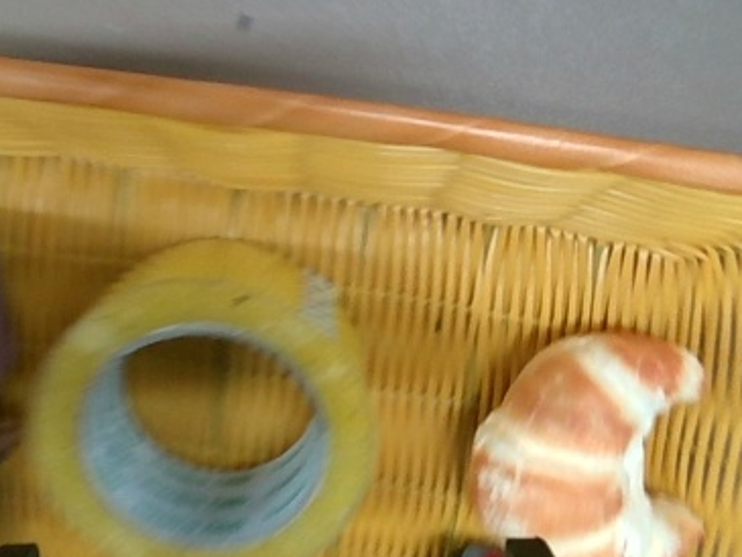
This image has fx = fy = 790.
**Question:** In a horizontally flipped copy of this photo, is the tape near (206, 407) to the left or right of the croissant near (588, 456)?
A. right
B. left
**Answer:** A

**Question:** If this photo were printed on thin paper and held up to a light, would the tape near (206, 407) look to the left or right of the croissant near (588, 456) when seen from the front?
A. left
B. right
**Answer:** A

